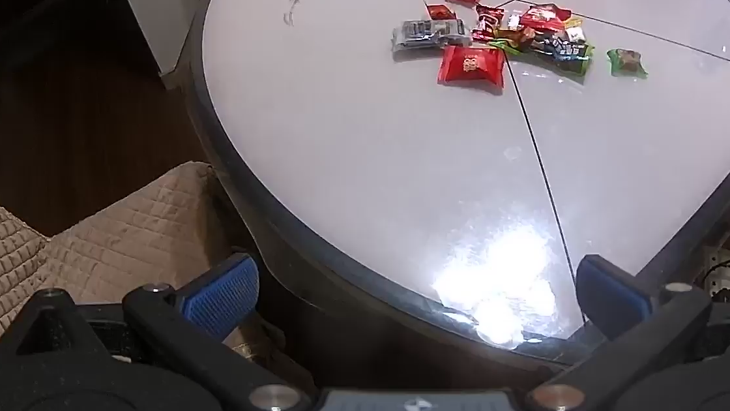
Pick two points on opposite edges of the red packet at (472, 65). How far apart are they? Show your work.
True size ≈ 6.5 cm
Opposite edges: (441, 63), (502, 68)
Size in pixels = √((502 − 441)² + (68 − 63)²) = 61 px
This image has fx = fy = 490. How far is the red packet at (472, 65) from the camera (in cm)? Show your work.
Depth = focal length × true size ÷ size in pixels = 490 × 6.5 ÷ 61 = 52.2 cm
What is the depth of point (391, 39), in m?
0.566
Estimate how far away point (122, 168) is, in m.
1.435
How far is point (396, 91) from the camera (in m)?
0.508
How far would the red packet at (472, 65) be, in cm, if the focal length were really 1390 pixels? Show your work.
Depth = focal length × true size ÷ size in pixels = 1390 × 6.5 ÷ 61 = 148.1 cm
